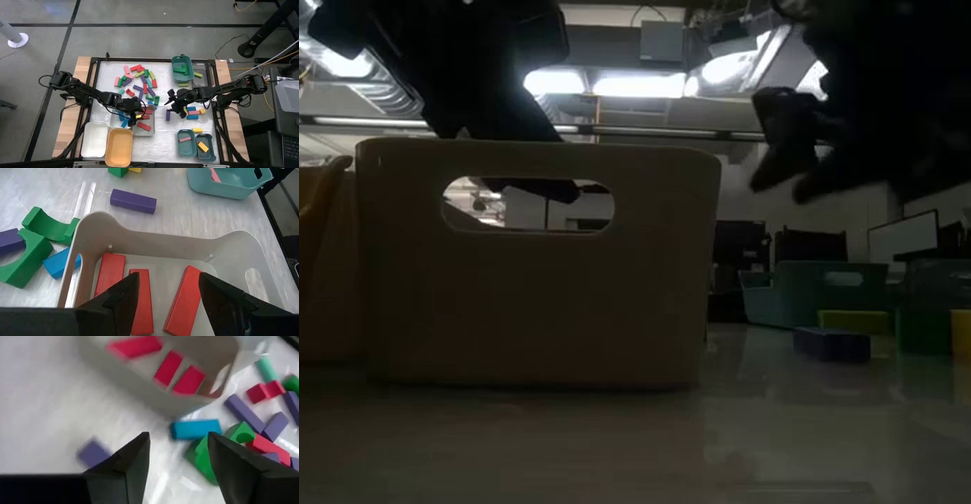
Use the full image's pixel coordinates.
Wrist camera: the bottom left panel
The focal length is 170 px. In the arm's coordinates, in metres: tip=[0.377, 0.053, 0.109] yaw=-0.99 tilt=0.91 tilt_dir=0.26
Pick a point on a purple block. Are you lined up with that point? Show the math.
Purple block: pixel (92, 452)
Where the gripper would land, going straight down: (134, 468)
Gap right in the image: about -0.050 m
Gap up in the image: about 0.011 m
Image right, in the arm's axes = (cos(yaw), sin(yaw)) = (cos(-0.99), sin(-0.99)) = (0.549, -0.836)
Image up, in the arm's axes = (-sin(yaw), cos(yaw)) = (0.836, 0.549)
Move = gap right * image right + gap up * image up = -0.050 * (0.549, -0.836) + 0.011 * (0.836, 0.549) = (-0.018, 0.048) m
Goal = tip + move = (0.377, 0.053) + (-0.018, 0.048) = (0.359, 0.101) m
Length of the move = sqrt((-0.018)^2 + 0.048^2) = 0.051 m
Lined up (within 0.02 m)? 0.051 >= 0.02, so no
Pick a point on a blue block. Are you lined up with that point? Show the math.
Blue block: pixel (195, 428)
Where the gripper would land, going straight down: (134, 468)
Gap right in the image: about 0.077 m
Gap up in the image: about 0.054 m
Image right, in the arm's axes = (cos(yaw), sin(yaw)) = (cos(-0.99), sin(-0.99)) = (0.549, -0.836)
Image up, in the arm's axes = (-sin(yaw), cos(yaw)) = (0.836, 0.549)
Move = gap right * image right + gap up * image up = 0.077 * (0.549, -0.836) + 0.054 * (0.836, 0.549) = (0.087, -0.035) m
Goal = tip + move = (0.377, 0.053) + (0.087, -0.035) = (0.464, 0.018) m
Length of the move = sqrt(0.087^2 + (-0.035)^2) = 0.094 m
Lined up (within 0.02 m)? 0.094 >= 0.02, so no
